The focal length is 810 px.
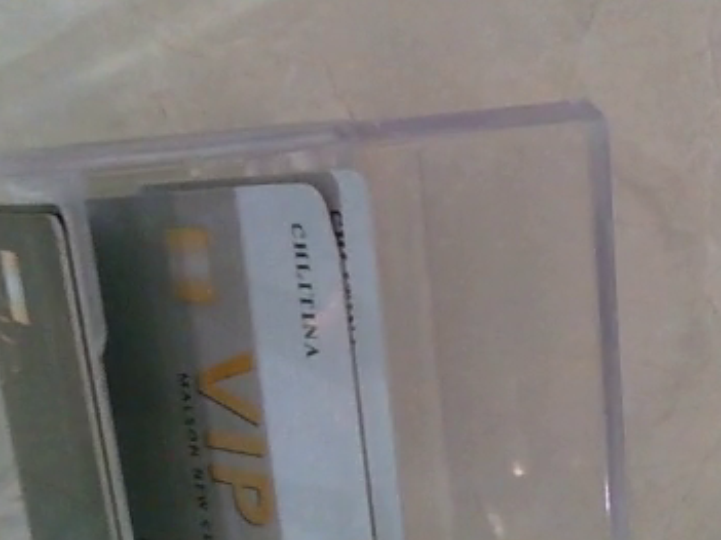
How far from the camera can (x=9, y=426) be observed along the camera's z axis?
0.152 m

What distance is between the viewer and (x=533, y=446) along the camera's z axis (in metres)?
0.174

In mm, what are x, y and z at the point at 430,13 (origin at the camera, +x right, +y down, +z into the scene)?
(14, -50, 159)

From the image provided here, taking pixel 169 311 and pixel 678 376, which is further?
pixel 678 376

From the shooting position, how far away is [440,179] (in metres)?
0.163

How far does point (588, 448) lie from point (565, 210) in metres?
0.054

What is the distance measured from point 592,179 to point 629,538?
8.4cm

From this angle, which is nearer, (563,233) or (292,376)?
(292,376)

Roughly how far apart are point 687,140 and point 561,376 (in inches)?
2.31

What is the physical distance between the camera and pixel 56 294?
0.352 feet

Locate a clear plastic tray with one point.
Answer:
(479,128)

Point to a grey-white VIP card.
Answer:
(222,384)

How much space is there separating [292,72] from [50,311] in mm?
68

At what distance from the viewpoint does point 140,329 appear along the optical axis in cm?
12.6

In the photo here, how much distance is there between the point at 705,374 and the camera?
180mm

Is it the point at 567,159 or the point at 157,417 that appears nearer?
the point at 157,417

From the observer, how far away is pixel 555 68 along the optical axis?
0.539ft

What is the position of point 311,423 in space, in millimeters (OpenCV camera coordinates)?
(-7, 21, 111)

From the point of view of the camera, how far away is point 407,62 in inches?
6.26
